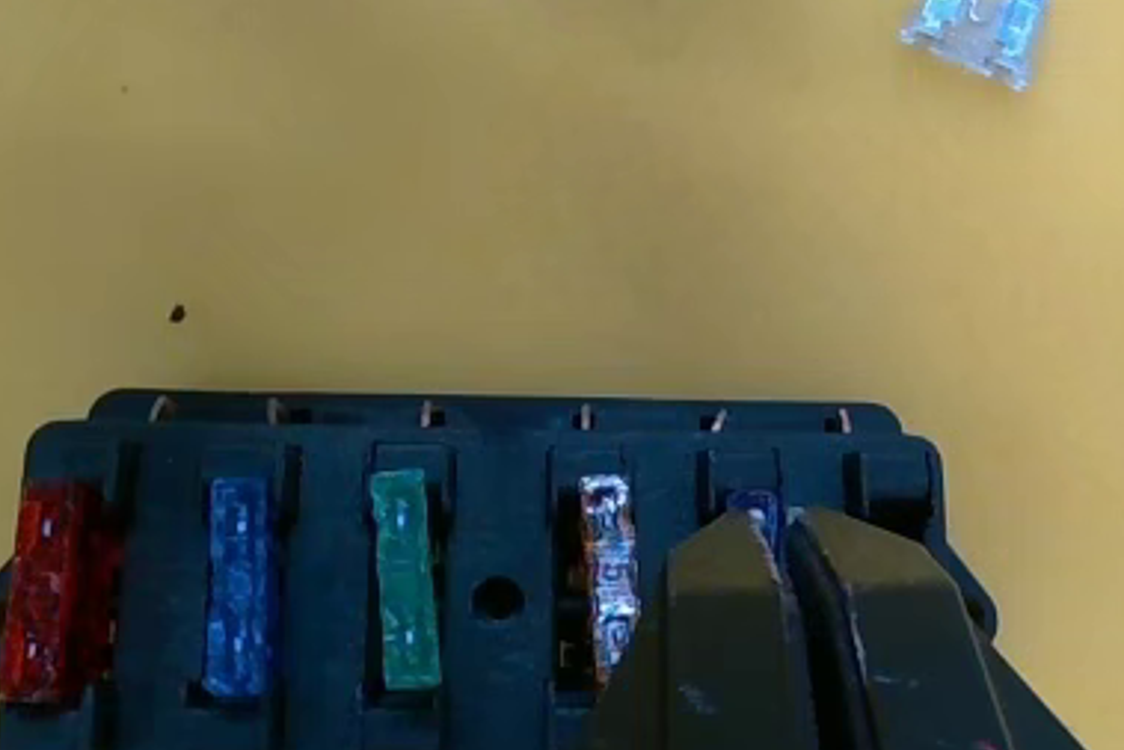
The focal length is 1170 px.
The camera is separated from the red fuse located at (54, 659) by 10.4 centimeters.
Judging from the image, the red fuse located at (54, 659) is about 2.0 centimeters long.
